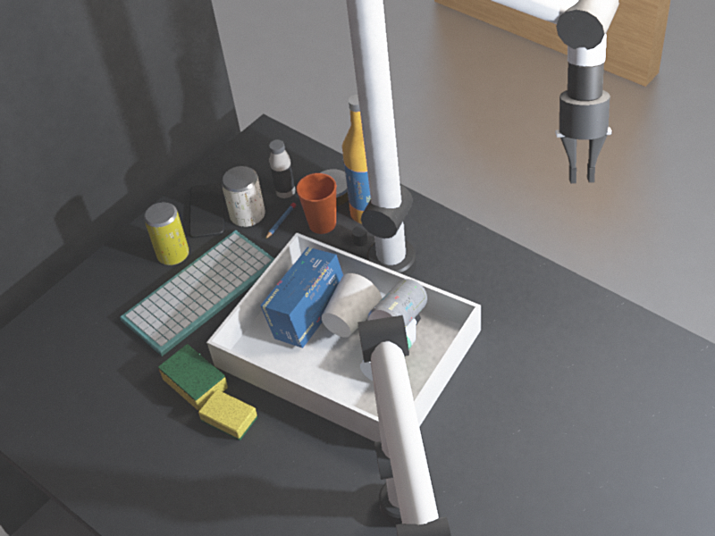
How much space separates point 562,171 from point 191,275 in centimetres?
150.3

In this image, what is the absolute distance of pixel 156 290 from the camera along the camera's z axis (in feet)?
6.957

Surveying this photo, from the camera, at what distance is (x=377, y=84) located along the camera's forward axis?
1750mm

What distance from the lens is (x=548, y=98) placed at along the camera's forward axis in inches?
137.12

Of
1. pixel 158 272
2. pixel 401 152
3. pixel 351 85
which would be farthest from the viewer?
pixel 351 85

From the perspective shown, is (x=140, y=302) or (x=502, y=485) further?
(x=140, y=302)

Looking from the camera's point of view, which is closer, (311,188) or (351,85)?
(311,188)

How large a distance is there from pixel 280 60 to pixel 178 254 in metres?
1.718

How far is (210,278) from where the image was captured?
2.128 m

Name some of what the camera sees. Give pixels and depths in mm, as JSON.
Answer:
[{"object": "sponge", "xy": [228, 414], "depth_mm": 1896}, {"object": "cup", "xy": [318, 201], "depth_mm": 2114}]

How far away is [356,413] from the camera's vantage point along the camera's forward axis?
1832 mm

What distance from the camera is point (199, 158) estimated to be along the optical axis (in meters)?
2.533

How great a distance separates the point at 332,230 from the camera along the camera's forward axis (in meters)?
2.206

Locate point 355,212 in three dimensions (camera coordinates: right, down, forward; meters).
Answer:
(-0.005, -0.114, 2.194)

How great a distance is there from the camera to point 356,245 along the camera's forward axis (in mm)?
2172

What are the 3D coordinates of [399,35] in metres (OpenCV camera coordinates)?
(0.145, -0.815, 3.765)

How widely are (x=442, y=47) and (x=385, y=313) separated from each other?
2024 mm

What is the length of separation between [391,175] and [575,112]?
0.381 metres
